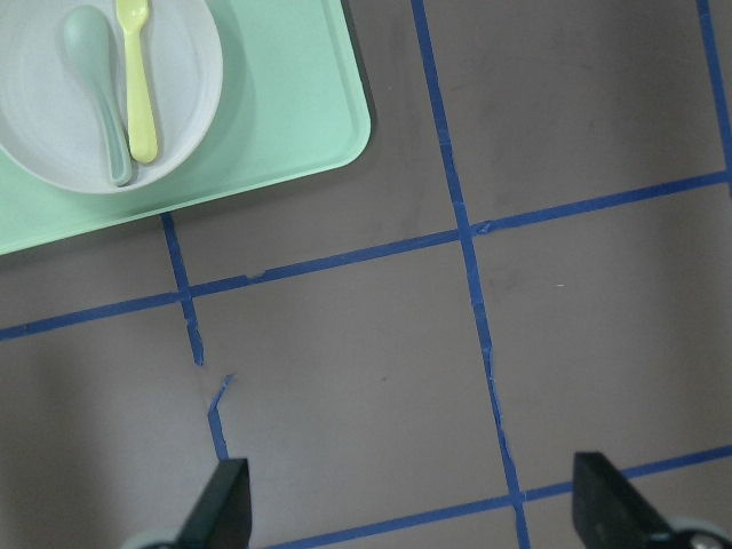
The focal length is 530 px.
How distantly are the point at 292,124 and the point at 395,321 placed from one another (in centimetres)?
18.8

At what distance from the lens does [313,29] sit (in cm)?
43.7

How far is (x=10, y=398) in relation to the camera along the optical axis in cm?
45.5

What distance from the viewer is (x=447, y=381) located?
0.463m

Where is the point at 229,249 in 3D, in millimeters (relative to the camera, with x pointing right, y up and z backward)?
(-117, 23, -450)

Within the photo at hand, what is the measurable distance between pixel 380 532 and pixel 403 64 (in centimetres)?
40.5

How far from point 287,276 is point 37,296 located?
8.39 inches

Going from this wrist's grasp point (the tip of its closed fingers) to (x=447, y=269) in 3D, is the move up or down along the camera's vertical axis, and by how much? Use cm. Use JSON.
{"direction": "up", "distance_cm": 6.4}

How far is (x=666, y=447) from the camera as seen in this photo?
1.546 feet

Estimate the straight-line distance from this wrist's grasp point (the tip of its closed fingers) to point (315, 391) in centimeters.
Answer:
30.9

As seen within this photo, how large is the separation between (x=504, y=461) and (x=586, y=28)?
37.8 cm

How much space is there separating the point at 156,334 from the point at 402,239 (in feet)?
0.739

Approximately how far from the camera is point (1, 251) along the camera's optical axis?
17.16 inches

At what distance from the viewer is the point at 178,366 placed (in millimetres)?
456

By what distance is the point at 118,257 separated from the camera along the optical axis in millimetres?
449

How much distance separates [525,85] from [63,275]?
42.2cm

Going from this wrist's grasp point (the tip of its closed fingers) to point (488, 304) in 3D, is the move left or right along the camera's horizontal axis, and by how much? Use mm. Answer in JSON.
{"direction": "right", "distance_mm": 92}

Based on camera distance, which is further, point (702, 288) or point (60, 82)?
point (702, 288)

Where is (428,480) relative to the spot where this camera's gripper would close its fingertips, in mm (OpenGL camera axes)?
(41, -123, -308)

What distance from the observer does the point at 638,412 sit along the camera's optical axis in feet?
1.537

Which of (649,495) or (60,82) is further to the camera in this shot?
(649,495)

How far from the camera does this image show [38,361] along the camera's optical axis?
17.85 inches

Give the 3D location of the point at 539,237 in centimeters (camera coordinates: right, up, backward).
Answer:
(14.7, 3.4, -45.5)

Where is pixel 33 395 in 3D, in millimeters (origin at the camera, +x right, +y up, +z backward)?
(-288, -102, -455)

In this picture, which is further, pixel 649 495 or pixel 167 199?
pixel 649 495
